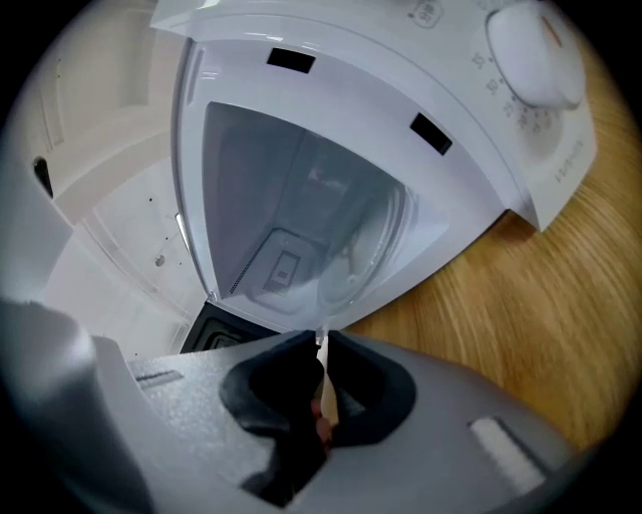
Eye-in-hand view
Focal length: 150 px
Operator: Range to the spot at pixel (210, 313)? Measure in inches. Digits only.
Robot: 9.6
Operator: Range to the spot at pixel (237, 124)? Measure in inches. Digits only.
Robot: 3.7
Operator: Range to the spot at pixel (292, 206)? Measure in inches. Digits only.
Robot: 16.0
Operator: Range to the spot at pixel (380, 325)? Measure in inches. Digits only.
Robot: 7.5
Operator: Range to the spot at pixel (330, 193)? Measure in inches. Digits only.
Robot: 14.4
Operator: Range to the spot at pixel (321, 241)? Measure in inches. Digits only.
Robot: 19.2
